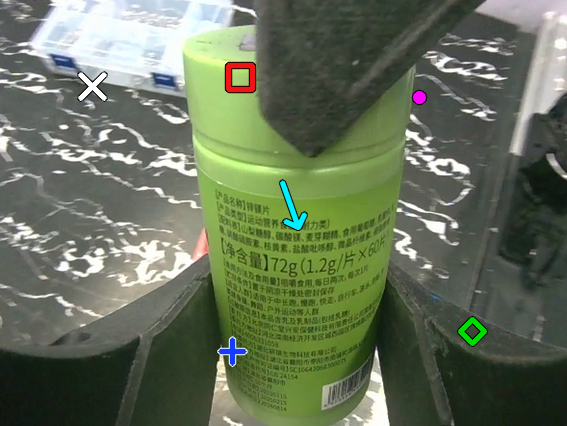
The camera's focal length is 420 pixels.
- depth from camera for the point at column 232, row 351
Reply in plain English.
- Somewhere near 0.118 metres.
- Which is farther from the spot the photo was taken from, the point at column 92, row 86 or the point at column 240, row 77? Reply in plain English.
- Farther: the point at column 92, row 86
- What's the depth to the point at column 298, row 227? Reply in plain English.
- 0.087 metres or so.
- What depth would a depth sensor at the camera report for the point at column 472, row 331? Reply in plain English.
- Roughly 0.078 metres.
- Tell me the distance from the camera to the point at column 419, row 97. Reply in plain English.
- Close to 0.501 metres.
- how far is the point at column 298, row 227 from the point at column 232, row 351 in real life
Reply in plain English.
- I'd say 0.051 metres.
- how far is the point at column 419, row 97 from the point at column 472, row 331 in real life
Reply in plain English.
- Somewhere around 0.472 metres.
